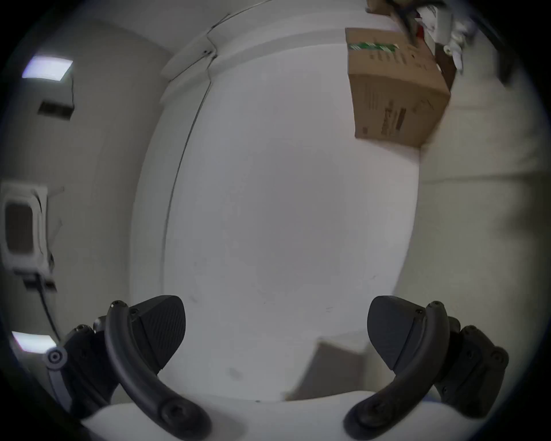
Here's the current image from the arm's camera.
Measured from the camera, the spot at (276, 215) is 126 cm away.
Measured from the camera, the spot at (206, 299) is 155 cm away.
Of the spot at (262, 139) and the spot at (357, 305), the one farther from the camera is the spot at (262, 139).
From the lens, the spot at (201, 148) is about 173 cm away.
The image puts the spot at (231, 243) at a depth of 143 cm.
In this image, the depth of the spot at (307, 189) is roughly 116 cm.
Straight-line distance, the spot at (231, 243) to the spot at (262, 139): 99 cm.
